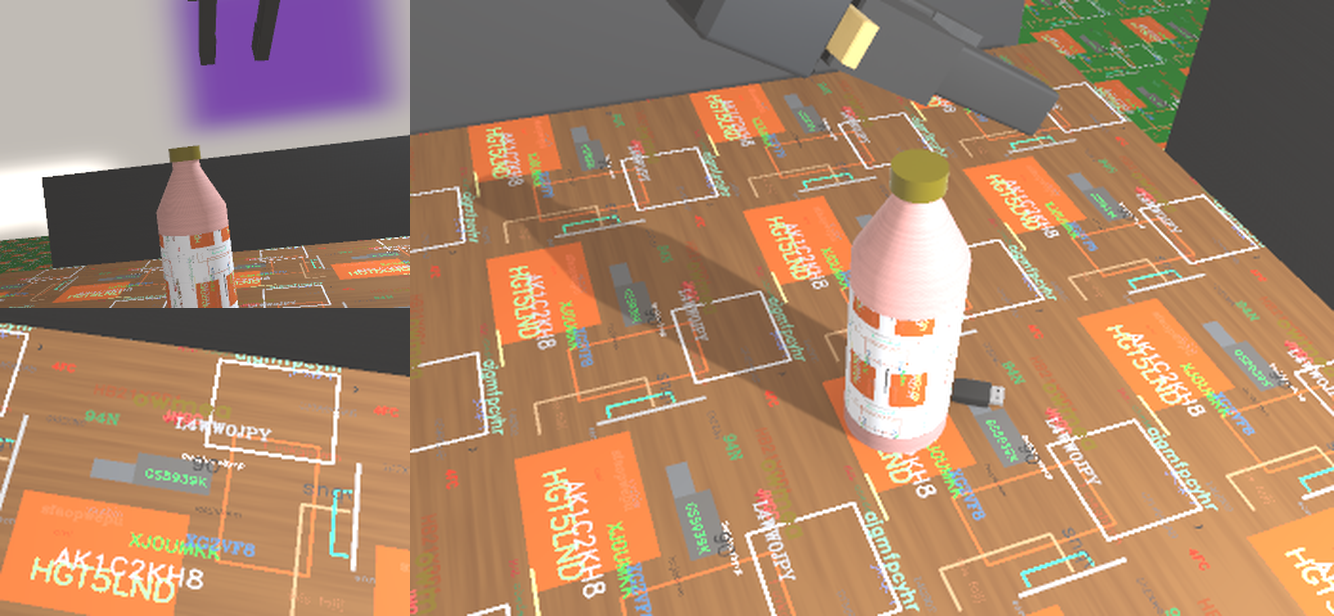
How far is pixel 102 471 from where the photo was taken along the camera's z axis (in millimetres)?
502

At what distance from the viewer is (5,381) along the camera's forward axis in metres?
0.533

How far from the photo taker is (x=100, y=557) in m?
0.472

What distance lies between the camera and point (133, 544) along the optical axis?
0.478 metres
